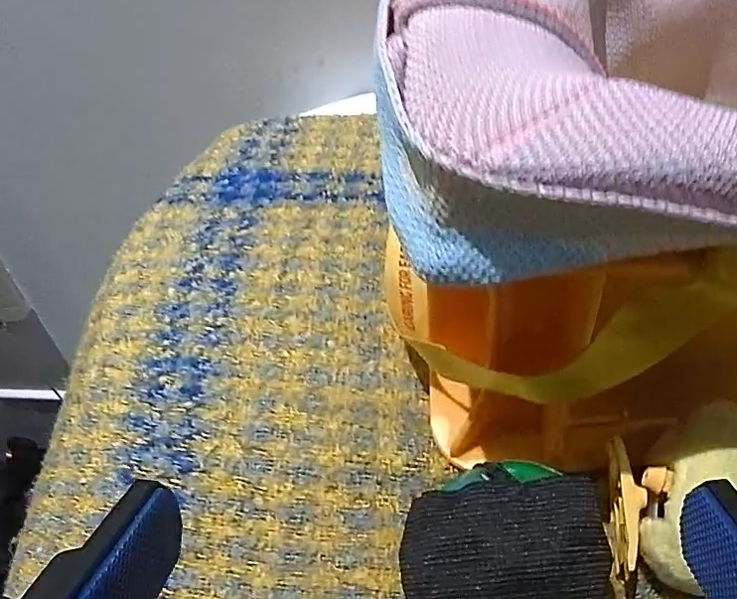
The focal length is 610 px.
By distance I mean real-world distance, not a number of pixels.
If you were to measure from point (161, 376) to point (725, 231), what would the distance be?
22.4cm

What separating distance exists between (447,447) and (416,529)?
0.05 meters

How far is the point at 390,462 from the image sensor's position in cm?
21.5

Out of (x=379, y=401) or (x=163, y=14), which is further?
(x=163, y=14)

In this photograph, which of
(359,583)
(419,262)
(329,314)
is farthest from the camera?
(329,314)

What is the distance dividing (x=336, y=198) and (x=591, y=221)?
216 millimetres

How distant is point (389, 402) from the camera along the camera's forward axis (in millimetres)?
232

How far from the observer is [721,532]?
83mm

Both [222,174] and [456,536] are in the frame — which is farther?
[222,174]

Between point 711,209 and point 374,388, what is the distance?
0.512 ft

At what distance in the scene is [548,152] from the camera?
0.11 metres

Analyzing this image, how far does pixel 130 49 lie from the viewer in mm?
347

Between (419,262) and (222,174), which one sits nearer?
(419,262)

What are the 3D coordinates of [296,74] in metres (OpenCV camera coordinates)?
(-0.050, -0.149, 0.383)

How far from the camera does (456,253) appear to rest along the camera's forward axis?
122 mm

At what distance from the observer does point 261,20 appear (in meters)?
0.35

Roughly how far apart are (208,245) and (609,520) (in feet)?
0.74

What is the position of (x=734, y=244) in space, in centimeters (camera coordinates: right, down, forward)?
(8.0, -1.2, 11.6)

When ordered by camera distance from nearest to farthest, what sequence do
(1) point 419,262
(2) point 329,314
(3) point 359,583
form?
(1) point 419,262
(3) point 359,583
(2) point 329,314

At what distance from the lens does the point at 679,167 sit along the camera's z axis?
0.341 feet

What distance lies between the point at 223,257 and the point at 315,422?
107 millimetres

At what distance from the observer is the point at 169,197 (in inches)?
13.36

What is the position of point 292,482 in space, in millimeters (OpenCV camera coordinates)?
(-29, 67, 215)
